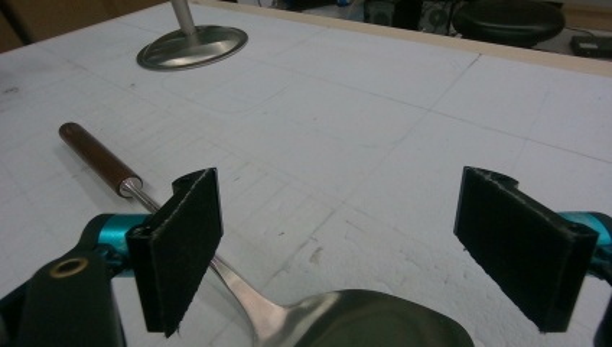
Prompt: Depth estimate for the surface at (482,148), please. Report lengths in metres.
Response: Close to 0.221 m.

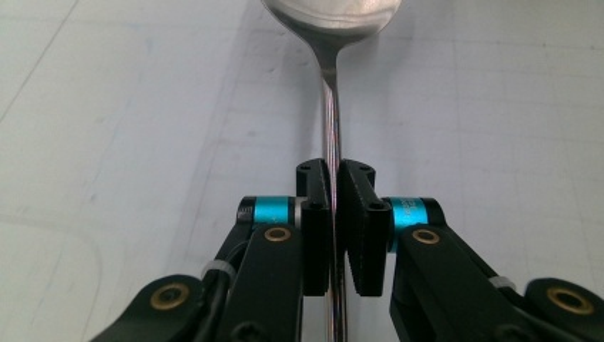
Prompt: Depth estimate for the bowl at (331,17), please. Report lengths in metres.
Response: Close to 0.144 m.

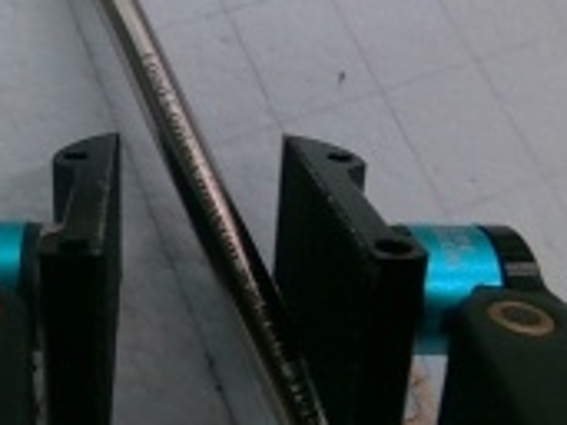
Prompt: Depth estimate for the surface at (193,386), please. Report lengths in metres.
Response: Close to 0.109 m.

